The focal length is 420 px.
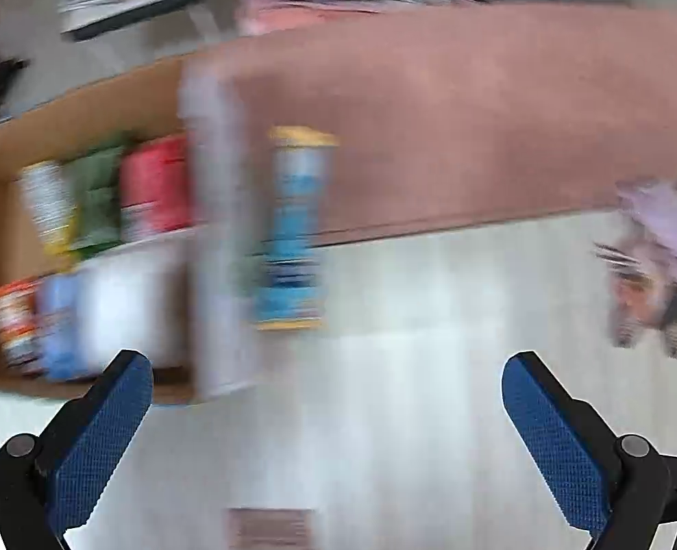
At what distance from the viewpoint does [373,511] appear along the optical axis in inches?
12.25

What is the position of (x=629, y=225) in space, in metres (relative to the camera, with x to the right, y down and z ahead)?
(0.264, -0.038, 0.314)

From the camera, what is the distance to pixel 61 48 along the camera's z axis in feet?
4.371

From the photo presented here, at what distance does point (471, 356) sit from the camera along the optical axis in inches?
12.58

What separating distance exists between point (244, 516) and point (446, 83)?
43.0 cm

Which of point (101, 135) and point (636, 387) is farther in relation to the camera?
point (101, 135)

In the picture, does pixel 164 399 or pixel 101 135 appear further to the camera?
pixel 101 135

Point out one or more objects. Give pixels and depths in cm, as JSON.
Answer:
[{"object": "cat-shaped soft toy", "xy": [672, 235], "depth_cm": 29.0}, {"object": "pale striped cloth", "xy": [432, 385], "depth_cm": 32.0}, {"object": "pink mat", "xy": [501, 111], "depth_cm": 34.2}]

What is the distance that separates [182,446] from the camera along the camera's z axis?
337mm

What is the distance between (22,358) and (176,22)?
4.586 feet

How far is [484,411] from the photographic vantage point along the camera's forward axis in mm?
312

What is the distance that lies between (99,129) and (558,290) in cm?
43.4

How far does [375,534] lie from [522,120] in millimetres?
384

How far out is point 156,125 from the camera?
35.2 centimetres

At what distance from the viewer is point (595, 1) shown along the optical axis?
0.641 meters

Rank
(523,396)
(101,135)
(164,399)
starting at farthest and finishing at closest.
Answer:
1. (101,135)
2. (164,399)
3. (523,396)

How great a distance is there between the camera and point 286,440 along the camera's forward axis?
328 mm

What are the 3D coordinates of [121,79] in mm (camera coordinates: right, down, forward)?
(-174, -153, 280)
